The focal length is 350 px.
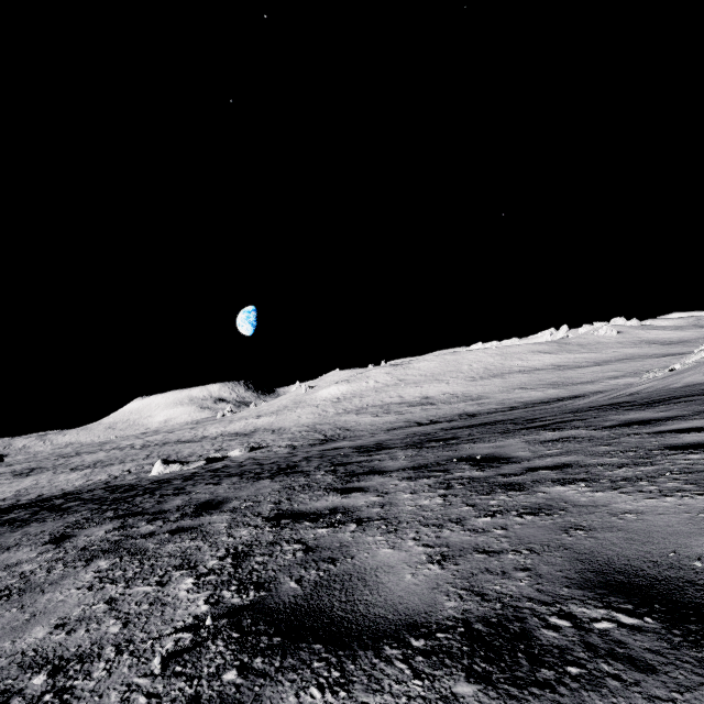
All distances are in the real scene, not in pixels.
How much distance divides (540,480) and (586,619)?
2.21 meters

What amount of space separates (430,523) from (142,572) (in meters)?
2.28

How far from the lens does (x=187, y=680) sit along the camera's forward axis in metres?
1.35

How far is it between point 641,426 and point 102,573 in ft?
21.4

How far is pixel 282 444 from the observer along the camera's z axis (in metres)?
34.1

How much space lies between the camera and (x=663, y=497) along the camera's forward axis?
7.45 ft

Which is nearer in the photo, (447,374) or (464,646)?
(464,646)

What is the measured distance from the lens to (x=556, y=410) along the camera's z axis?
34.5 ft

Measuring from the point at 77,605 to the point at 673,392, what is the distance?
11.1m

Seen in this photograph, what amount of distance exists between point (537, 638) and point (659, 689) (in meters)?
0.34

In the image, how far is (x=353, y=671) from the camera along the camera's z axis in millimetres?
1229

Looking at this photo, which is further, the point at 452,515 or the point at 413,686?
the point at 452,515

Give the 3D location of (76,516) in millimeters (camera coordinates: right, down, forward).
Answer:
(-5608, 3347, 7164)

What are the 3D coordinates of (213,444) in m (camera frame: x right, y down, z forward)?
(-18.22, 12.27, 46.47)

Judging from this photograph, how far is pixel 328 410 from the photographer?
205 ft

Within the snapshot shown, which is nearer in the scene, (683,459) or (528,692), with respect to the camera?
(528,692)

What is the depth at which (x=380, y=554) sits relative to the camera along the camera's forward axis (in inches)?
87.5

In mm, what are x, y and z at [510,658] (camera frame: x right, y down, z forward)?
(521, 1005, 1154)

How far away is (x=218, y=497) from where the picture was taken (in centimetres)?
606

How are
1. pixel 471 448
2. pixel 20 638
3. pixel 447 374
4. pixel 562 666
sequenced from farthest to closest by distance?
pixel 447 374 > pixel 471 448 > pixel 20 638 > pixel 562 666

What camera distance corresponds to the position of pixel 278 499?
4.78 m

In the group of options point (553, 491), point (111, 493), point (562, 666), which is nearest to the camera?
point (562, 666)

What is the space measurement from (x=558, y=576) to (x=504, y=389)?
1924 inches
